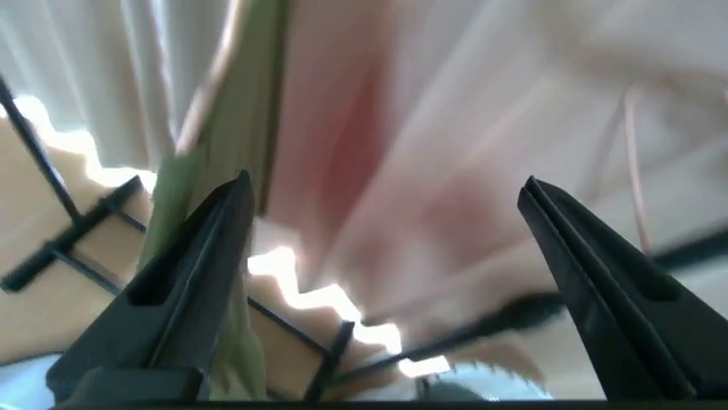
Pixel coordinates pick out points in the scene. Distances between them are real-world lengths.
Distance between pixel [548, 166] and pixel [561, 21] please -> 18.3 centimetres
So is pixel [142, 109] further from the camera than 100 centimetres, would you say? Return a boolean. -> False
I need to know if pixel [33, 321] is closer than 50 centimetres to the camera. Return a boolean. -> False
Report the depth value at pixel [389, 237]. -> 70.0 centimetres
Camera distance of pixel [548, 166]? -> 46.2 centimetres
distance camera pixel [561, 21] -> 33.4 centimetres
